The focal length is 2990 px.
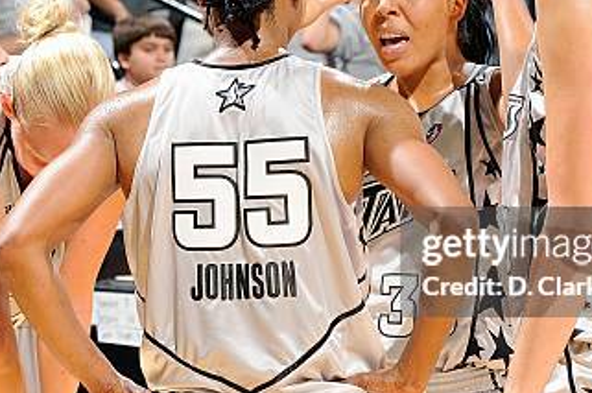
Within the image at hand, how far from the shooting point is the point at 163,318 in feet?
16.9

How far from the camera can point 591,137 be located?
4902 millimetres

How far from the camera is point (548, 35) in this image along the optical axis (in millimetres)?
4971

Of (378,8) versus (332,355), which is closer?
(332,355)

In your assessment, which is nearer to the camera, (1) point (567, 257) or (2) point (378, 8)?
(1) point (567, 257)

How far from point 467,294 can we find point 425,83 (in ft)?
2.70

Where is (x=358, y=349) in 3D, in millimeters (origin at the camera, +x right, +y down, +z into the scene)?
(110, 268, 5224)

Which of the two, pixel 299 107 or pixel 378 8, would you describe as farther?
pixel 378 8

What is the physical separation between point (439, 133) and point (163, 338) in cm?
146

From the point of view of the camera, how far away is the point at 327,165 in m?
5.04

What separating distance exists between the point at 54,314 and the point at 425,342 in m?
0.67

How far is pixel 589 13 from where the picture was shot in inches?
194

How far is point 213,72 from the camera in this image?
16.9 ft

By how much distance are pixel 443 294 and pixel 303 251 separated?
1.53 ft

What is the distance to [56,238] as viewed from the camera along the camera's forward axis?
517cm

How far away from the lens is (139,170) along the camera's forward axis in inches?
201

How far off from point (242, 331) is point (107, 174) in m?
0.37

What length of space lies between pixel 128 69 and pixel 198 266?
7359mm

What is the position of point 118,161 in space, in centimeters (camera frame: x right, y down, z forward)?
(-31, -6, 518)

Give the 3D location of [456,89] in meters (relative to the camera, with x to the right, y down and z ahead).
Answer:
(0.35, -0.23, 6.54)

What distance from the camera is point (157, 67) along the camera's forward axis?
1232 centimetres
